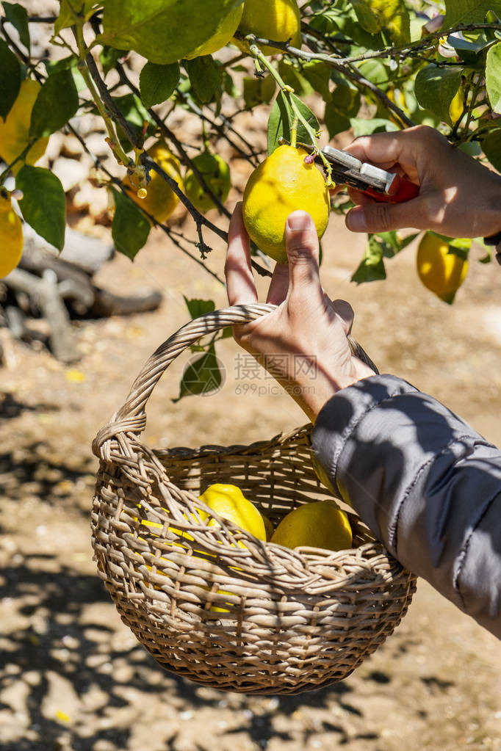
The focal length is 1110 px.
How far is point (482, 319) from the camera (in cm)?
376.2
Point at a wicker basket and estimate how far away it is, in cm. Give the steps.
Position in the image: (227, 578)
Endpoints: (112, 418), (341, 677)
Apparent size = √((341 − 112)² + (677 − 418)²) = 346 px
Physical size ≈ 29.1 cm
Distance from the camera = focal length × physical size ÷ apparent size = 1110 × 29.1 ÷ 346 = 93.4 cm
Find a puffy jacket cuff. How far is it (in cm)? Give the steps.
Position in the image: (340, 434)
Endpoints: (347, 502), (360, 381)
Apparent size = √((360 − 347)² + (502 − 381)²) = 122 px
Physical size ≈ 10.3 cm
Distance from the camera = focal length × physical size ÷ apparent size = 1110 × 10.3 ÷ 122 = 93.7 cm
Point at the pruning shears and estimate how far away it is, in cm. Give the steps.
Position in the image: (365, 175)
Endpoints: (282, 138), (414, 197)
Apparent size = √((414 − 282)² + (197 − 138)²) = 145 px
Physical size ≈ 13.2 cm
Distance from the camera = focal length × physical size ÷ apparent size = 1110 × 13.2 ÷ 145 = 101.0 cm
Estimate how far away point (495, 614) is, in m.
0.85
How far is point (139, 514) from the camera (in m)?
0.95
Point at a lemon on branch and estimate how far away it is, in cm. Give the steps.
Position in the image: (283, 198)
Endpoints: (262, 249), (303, 149)
Apparent size = √((303 − 262)² + (249 − 149)²) = 108 px
Physical size ≈ 9.1 cm
Distance from the camera = focal length × physical size ÷ apparent size = 1110 × 9.1 ÷ 108 = 93.5 cm
